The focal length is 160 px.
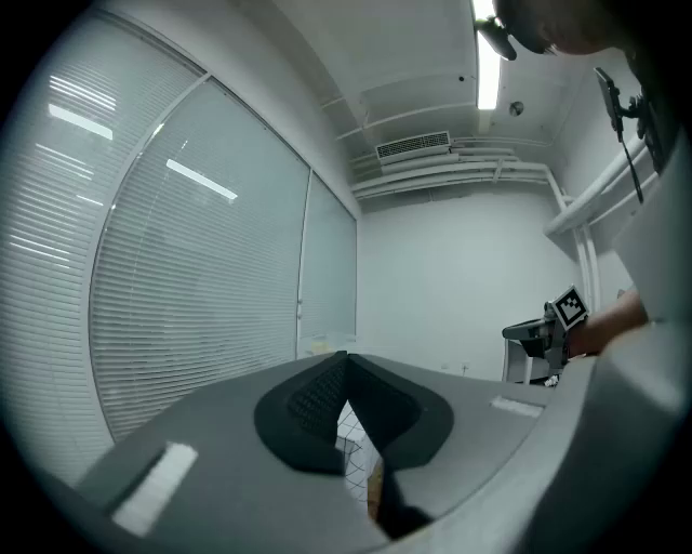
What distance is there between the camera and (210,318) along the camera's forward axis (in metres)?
0.598

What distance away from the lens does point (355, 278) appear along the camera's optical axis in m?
2.151

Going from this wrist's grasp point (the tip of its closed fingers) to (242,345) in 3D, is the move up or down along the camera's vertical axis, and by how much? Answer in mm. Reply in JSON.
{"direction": "down", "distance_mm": 317}

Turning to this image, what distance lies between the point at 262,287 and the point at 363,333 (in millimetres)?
1659

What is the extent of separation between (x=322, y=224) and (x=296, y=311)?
2.763 feet

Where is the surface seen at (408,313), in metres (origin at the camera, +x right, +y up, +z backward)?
(0.829, -0.509, -2.048)

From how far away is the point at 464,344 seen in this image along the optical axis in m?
1.722

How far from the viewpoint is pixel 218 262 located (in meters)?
0.660

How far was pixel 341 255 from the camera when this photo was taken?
1.819m

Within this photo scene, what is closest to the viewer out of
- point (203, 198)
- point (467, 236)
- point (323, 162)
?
point (203, 198)

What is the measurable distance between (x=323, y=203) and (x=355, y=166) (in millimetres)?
1302

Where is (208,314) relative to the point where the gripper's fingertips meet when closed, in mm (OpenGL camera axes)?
(-623, -124, -483)

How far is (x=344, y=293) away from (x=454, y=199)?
2207 mm

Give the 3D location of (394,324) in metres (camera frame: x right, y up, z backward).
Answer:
(0.649, -0.659, -2.079)

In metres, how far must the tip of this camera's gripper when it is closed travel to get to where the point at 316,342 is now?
0.958

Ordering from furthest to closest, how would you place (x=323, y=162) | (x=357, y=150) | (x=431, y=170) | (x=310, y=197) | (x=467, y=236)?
(x=357, y=150) → (x=467, y=236) → (x=431, y=170) → (x=323, y=162) → (x=310, y=197)

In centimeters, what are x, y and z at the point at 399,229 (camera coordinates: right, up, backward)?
(81.3, 67.9, -234.2)

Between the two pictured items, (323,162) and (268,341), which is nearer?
(268,341)

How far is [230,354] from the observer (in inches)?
25.99

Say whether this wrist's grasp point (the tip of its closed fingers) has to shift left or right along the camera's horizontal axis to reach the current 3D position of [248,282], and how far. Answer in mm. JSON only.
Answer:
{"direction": "left", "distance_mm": 534}

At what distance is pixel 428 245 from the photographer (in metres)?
2.137

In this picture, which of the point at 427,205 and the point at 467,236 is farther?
the point at 427,205

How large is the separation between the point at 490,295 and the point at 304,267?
227.6 cm

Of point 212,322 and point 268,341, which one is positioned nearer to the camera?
point 212,322

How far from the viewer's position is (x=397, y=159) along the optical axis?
1.827 metres

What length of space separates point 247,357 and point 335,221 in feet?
4.950

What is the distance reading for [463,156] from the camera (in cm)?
155.7
